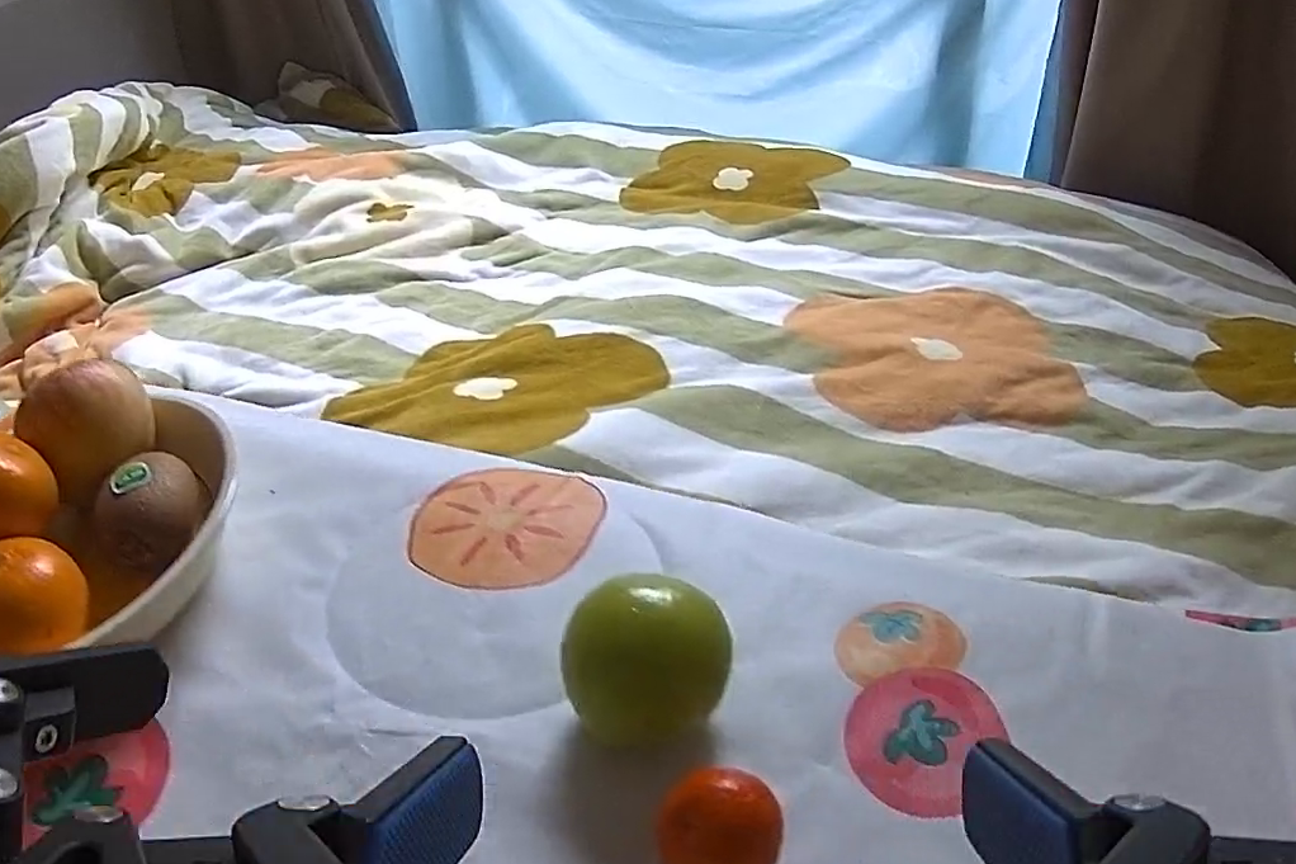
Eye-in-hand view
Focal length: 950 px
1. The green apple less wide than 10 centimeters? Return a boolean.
true
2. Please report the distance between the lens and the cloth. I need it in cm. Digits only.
33.7
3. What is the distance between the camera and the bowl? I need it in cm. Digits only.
32.1
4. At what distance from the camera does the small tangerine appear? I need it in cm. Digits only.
24.8
